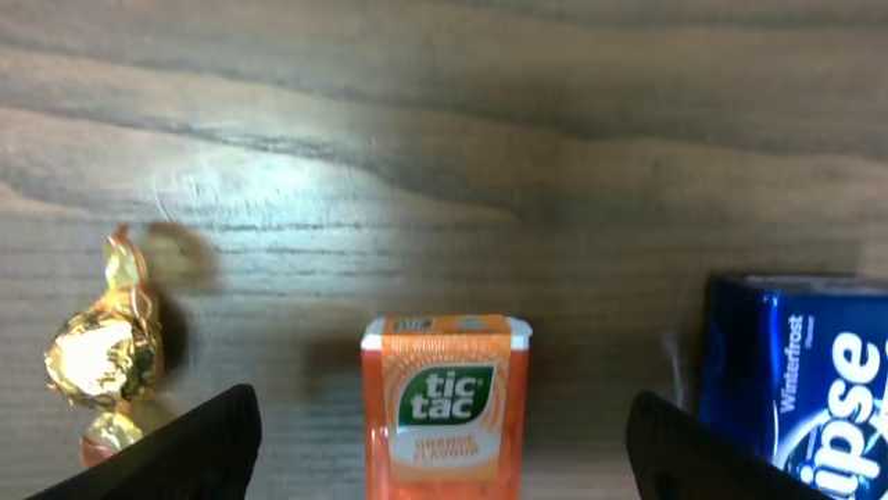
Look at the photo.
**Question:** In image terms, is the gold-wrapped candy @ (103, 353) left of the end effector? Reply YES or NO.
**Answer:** YES

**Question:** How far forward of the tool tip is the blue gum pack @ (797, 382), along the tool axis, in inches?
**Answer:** 0.3 inches along the approach axis.

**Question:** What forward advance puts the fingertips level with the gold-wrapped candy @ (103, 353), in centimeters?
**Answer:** That'd be 0.7 centimeters.

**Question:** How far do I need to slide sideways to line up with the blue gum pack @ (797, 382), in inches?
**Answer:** Best guess: 3.2 inches to the right.

